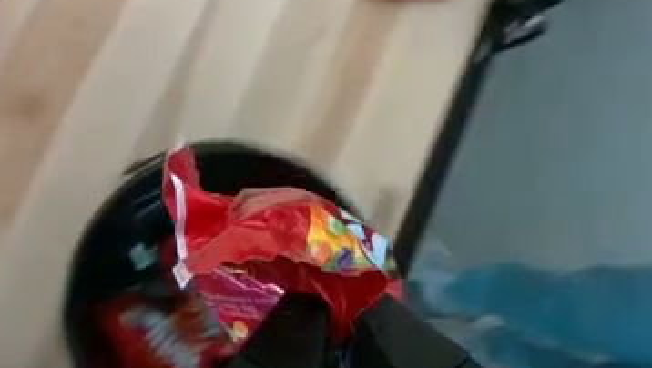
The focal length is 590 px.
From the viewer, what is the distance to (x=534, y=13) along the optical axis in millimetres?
430

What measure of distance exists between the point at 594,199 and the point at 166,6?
149.0 cm

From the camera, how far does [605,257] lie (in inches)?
63.70

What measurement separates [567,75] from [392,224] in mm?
1333

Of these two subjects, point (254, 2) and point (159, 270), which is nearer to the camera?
point (159, 270)

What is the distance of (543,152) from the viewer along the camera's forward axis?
155.2cm

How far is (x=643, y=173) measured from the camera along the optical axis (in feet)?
5.53

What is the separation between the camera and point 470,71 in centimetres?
45.5

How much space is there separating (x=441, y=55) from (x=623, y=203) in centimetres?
141.1

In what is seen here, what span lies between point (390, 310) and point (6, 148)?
31.1 centimetres

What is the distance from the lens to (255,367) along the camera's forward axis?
0.07m

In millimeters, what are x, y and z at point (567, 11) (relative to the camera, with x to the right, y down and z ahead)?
(623, -446, 1592)

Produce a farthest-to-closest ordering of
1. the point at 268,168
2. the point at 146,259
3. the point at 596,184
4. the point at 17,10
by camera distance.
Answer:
the point at 596,184, the point at 17,10, the point at 146,259, the point at 268,168

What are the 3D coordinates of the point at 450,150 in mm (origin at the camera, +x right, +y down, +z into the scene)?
(91, -24, 446)

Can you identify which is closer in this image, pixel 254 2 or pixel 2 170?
pixel 2 170

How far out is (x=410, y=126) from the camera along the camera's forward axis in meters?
0.43

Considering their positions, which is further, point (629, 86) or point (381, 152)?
point (629, 86)

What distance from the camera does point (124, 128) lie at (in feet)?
1.17

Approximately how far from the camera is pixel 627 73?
1670 mm

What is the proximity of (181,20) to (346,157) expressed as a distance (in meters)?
0.14

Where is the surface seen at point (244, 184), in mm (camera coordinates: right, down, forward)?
(-39, 1, 279)

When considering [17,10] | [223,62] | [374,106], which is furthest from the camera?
[374,106]

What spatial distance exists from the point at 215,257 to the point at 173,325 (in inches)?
9.23
